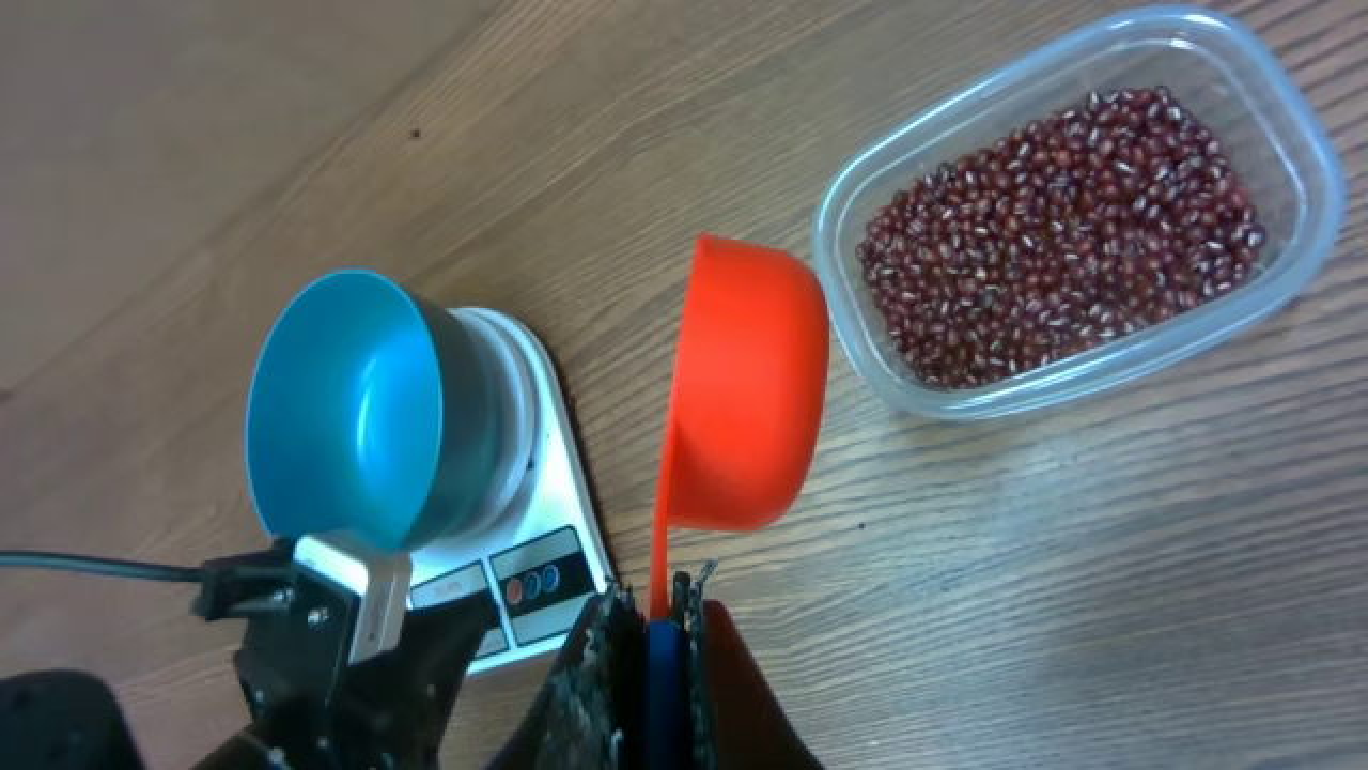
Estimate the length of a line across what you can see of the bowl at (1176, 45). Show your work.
Real size ≈ 12.1 cm
Edge pixels: (1000, 72), (1149, 370)
Size in the image = √((1149 − 1000)² + (370 − 72)²) = 333 px
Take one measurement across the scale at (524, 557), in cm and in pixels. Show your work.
Real size ≈ 19.1 cm
Edge pixels: (496, 666), (545, 351)
Size in the image = √((545 − 496)² + (666 − 351)²) = 319 px
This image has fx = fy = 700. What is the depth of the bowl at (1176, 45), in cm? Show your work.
Depth = focal length × real size / size in the image = 700 × 12.1 / 333 = 25.4 cm
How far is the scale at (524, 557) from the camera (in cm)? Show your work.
Depth = focal length × real size / size in the image = 700 × 19.1 / 319 = 41.9 cm
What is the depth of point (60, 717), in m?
0.193
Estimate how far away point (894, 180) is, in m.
0.289
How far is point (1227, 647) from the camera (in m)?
0.263
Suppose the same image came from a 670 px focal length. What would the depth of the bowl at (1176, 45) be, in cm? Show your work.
Depth = focal length × real size / size in the image = 670 × 12.1 / 333 = 24.3 cm
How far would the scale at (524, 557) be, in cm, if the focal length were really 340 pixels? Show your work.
Depth = focal length × real size / size in the image = 340 × 19.1 / 319 = 20.4 cm
